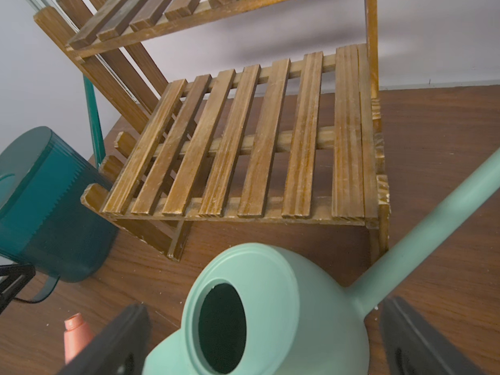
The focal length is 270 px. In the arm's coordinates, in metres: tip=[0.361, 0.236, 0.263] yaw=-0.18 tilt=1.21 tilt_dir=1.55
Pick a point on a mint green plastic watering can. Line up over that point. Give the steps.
Mint green plastic watering can: at (271, 340)
Spot straight below the gripper: (316, 359)
Gap right in the picture: about -0.019 m
Gap up in the picture: about 0.007 m
Picture right, in the arm's axes = (cos(yaw), sin(yaw)) = (cos(-0.18), sin(-0.18)) = (0.984, -0.179)
Picture up, in the arm's axes = (-sin(yaw), cos(yaw)) = (0.179, 0.984)
Move = gap right * picture right + gap up * picture up = -0.019 * (0.984, -0.179) + 0.007 * (0.179, 0.984) = (-0.017, 0.010) m
New position = tip + move = (0.361, 0.236) + (-0.017, 0.010) = (0.344, 0.246) m
Distance to move = sqrt((-0.017)^2 + 0.010^2) = 0.01972 m
Already lined up (within 0.02 m)? 0.01972 < 0.02, so yes
